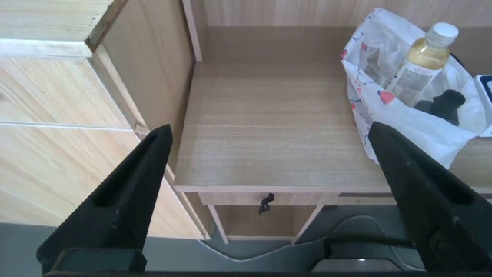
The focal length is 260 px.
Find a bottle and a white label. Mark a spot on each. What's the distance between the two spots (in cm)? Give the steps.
Bottle: at (427, 57), depth ≈ 42.2 cm
White label: at (413, 76), depth ≈ 45.1 cm
Offset in the image plane ≈ 2.5 cm
Depth offset = 45.1 − 42.2 = 2.9 cm
Straight-line distance = √(offset in the image plane² + depth offset²) = √(2.5² + 2.9²) = 3.8 cm
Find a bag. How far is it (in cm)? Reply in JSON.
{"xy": [385, 35], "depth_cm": 55.1}
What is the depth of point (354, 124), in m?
0.52
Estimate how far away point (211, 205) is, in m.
0.58
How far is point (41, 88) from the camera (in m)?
0.31
